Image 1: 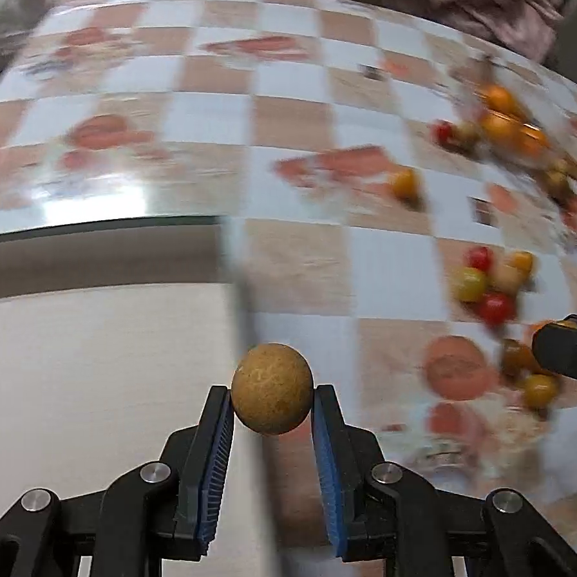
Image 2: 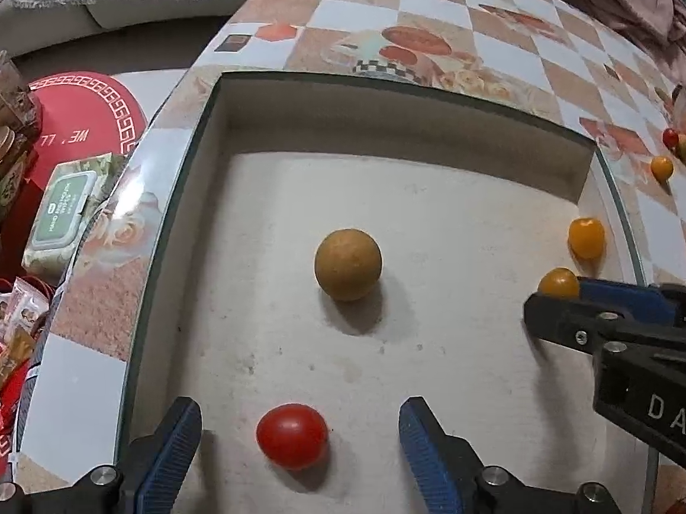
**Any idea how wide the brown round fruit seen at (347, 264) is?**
The width across the brown round fruit seen at (347, 264) works out to 2.5 centimetres.

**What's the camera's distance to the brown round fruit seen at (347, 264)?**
The z-distance from the camera to the brown round fruit seen at (347, 264) is 12.7 centimetres.

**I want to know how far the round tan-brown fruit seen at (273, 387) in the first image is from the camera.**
The scene depth at the round tan-brown fruit seen at (273, 387) in the first image is 11.1 centimetres.

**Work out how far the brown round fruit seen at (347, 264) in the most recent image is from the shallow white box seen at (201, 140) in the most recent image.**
The brown round fruit seen at (347, 264) in the most recent image and the shallow white box seen at (201, 140) in the most recent image are 8.2 centimetres apart.

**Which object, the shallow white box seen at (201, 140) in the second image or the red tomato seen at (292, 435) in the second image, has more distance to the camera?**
Between the shallow white box seen at (201, 140) in the second image and the red tomato seen at (292, 435) in the second image, the object deeper in the scene is the shallow white box.

